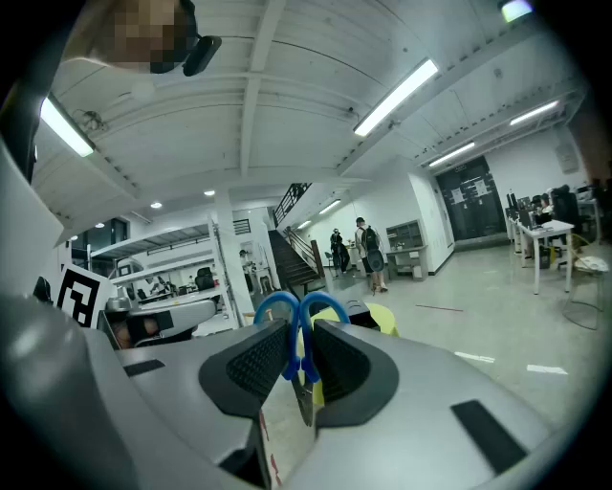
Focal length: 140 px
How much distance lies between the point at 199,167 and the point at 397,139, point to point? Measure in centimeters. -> I'd say 340.0 centimeters.
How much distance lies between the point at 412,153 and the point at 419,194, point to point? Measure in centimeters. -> I'd say 99.7 centimeters.
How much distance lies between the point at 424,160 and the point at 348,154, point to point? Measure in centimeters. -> I'd say 214.7 centimeters.
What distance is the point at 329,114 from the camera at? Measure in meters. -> It's about 1.416 meters away.
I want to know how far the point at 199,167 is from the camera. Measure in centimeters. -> That's 170.8 centimeters.
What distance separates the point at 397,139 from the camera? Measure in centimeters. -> Estimated at 202.8 centimeters.
